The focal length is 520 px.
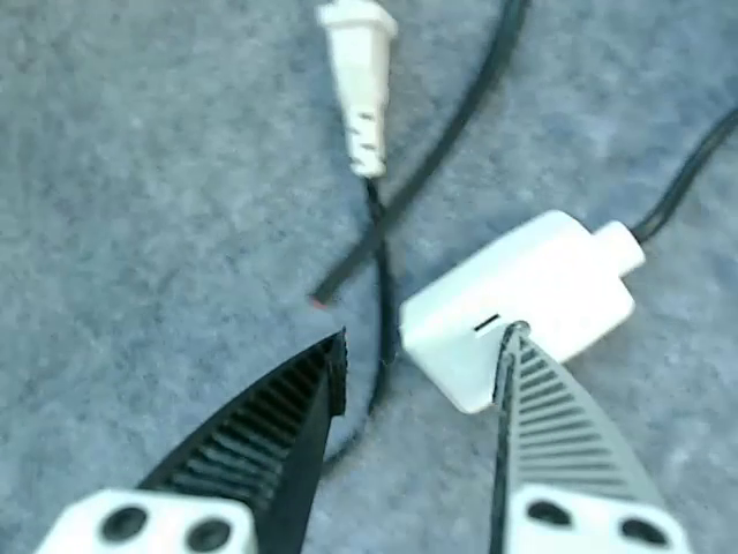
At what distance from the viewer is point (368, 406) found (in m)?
0.170

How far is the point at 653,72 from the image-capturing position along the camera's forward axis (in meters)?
0.133

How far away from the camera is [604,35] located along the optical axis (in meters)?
0.132

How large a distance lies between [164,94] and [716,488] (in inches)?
7.97

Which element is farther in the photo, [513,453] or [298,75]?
[298,75]

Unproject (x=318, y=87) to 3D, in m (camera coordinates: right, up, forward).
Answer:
(-0.013, 0.055, 0.149)

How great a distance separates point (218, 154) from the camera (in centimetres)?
15.8

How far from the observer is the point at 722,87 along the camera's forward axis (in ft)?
0.428

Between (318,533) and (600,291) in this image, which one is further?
(318,533)

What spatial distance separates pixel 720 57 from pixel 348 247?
10.8cm

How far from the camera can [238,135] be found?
0.156m

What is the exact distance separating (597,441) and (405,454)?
91 millimetres

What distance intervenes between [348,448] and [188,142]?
0.111 m

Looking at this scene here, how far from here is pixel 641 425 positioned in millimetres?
154

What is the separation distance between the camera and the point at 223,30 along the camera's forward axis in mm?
150

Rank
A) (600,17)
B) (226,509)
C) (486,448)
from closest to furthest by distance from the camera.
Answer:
1. (226,509)
2. (600,17)
3. (486,448)

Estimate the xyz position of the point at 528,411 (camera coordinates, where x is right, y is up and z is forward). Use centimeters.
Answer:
(3.1, -2.5, 9.9)

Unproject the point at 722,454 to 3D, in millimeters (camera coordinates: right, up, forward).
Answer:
(104, -51, 152)

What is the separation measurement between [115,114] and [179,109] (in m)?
0.021

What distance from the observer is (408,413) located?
0.168 m

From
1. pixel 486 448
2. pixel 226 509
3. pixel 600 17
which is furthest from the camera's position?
pixel 486 448
